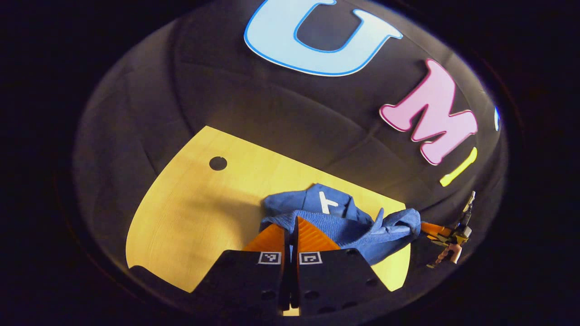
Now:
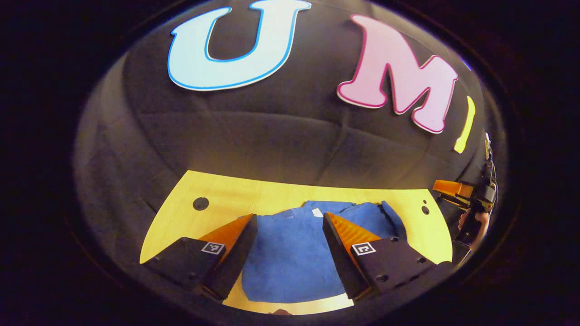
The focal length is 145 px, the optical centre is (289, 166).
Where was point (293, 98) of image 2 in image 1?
[346, 100]
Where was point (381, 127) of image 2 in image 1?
[395, 145]
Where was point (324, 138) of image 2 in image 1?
[351, 138]
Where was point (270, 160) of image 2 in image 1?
[297, 141]
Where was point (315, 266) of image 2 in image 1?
hidden
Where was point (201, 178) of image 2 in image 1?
[220, 137]
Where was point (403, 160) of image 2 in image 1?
[398, 173]
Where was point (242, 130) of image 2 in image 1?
[288, 108]
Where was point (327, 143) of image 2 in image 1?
[350, 142]
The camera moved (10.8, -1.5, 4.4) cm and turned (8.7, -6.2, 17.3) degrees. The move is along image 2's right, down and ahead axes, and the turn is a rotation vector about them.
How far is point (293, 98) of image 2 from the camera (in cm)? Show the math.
Match in image 1: (346, 100)
Lens distortion: too large to triangulate
Estimated depth ≈ 26.9 cm
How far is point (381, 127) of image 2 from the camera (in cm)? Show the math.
Match in image 1: (395, 145)
Lens distortion: too large to triangulate
Estimated depth ≈ 30.1 cm
